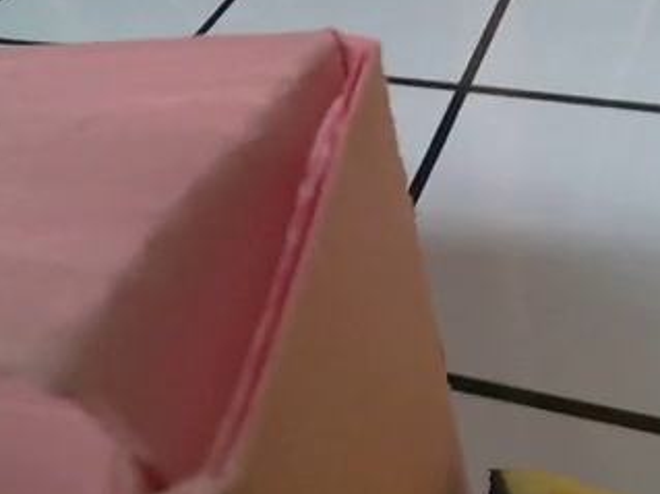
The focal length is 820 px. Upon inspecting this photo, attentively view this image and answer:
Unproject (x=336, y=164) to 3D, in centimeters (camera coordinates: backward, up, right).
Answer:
(-6.1, 0.6, 0.1)

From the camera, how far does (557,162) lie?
0.690 feet

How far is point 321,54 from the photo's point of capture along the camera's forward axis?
2.52 inches

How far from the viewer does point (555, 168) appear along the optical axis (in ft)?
0.684

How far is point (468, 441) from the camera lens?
160mm

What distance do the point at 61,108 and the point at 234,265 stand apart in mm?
21

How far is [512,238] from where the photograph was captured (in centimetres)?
19.5

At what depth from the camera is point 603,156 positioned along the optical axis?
0.208 metres

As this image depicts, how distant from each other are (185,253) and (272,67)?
0.069 feet

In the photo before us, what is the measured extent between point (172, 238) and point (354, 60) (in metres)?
0.029

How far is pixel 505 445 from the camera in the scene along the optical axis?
158 millimetres

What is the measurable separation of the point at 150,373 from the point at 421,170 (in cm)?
18.1

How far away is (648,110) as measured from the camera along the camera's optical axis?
8.56 inches

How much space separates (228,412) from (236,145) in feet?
0.055

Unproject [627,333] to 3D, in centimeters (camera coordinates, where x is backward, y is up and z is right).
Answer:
(-17.0, -1.9, 6.4)

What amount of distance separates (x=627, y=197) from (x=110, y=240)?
174 millimetres

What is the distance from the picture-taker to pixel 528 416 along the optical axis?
0.161 metres

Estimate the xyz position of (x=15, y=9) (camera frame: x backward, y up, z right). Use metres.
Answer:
(-0.324, 0.092, -0.121)
